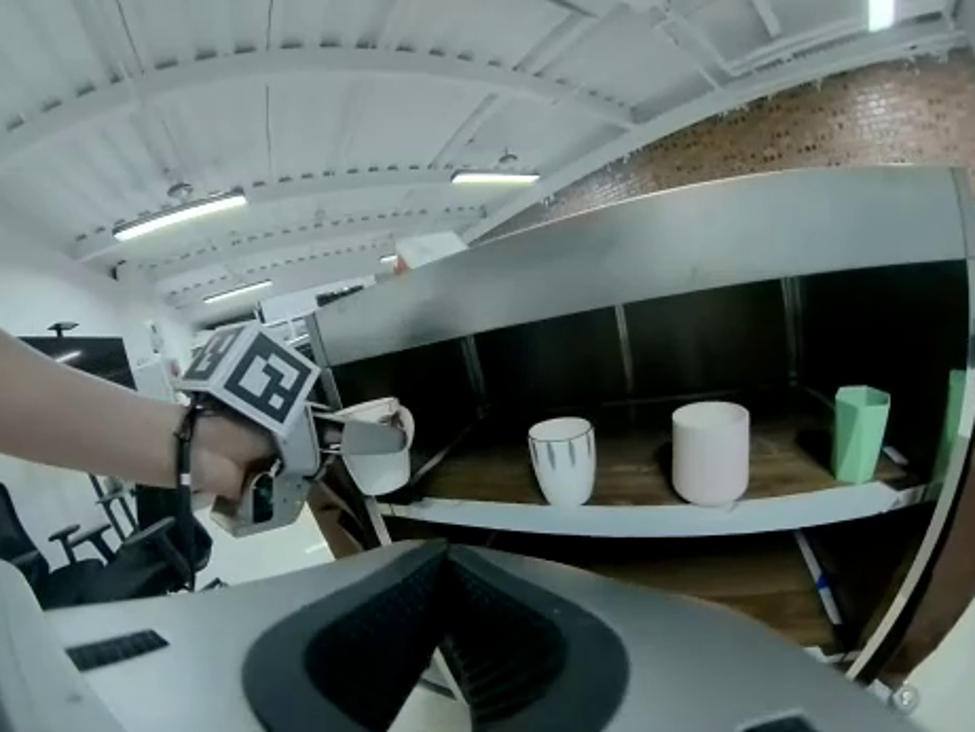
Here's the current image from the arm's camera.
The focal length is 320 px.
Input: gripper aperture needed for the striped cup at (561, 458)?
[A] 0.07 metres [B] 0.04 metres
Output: [A] 0.07 metres
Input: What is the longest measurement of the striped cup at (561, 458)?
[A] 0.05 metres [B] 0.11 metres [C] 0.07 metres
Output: [B] 0.11 metres
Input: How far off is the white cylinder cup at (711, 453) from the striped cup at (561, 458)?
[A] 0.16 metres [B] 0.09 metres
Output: [A] 0.16 metres
